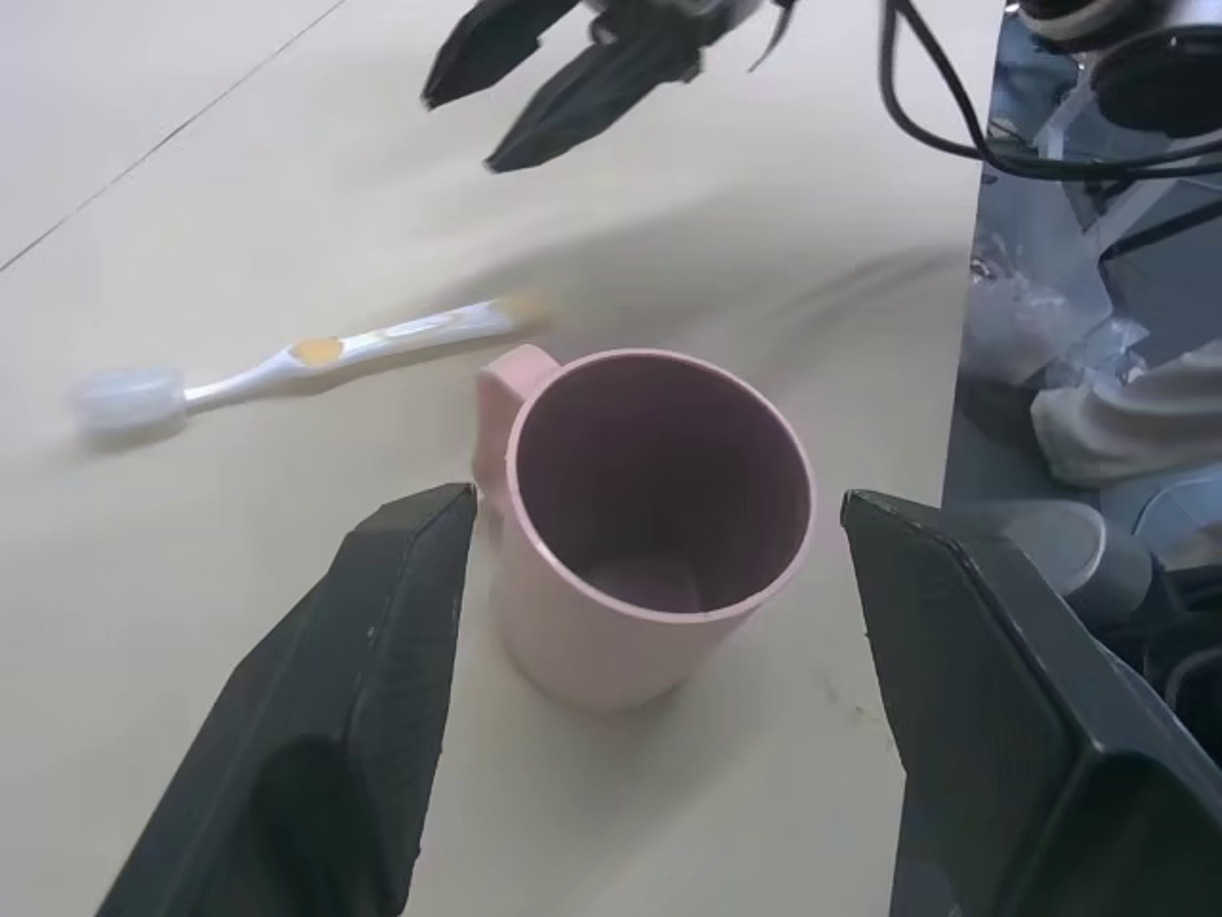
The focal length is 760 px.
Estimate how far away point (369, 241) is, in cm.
34.7
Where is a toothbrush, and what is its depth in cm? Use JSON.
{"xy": [121, 400], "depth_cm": 28.2}
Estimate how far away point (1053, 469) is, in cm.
114.7
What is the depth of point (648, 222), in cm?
38.0
